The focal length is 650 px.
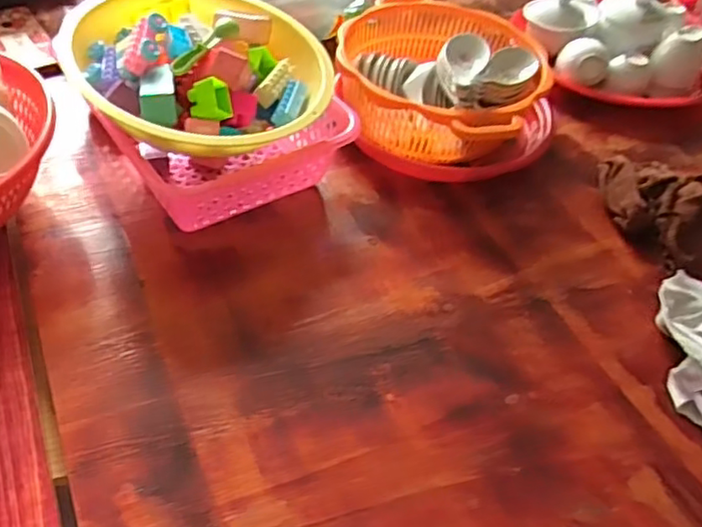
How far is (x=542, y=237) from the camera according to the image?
2.198 feet

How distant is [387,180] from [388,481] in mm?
338

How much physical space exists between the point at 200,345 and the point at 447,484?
22.2 centimetres

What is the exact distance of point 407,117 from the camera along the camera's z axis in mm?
707

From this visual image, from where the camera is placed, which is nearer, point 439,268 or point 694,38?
point 439,268

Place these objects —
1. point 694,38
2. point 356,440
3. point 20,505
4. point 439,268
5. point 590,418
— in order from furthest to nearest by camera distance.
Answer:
point 694,38
point 439,268
point 590,418
point 356,440
point 20,505

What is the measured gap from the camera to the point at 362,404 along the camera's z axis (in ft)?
1.695

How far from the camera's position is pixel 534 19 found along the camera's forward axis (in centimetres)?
88.5

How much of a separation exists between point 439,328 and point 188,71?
318 millimetres

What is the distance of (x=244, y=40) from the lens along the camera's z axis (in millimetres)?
645

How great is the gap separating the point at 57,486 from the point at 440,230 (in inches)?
16.20

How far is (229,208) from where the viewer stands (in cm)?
60.8

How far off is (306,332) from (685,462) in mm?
299

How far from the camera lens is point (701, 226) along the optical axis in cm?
70.4

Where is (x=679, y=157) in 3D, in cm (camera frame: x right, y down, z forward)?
(33.8, -10.9, 78.2)

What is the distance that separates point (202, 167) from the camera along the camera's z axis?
67.4 cm

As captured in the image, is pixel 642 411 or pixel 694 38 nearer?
pixel 642 411

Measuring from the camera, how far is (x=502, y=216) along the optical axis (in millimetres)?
689

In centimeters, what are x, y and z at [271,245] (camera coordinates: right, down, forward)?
(-7.8, -1.7, 61.6)

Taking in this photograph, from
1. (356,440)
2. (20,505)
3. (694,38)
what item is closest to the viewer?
(20,505)

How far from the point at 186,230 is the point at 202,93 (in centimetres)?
12.5

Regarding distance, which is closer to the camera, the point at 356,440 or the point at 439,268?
the point at 356,440

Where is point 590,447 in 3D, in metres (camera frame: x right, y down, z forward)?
(0.175, 0.140, 0.524)
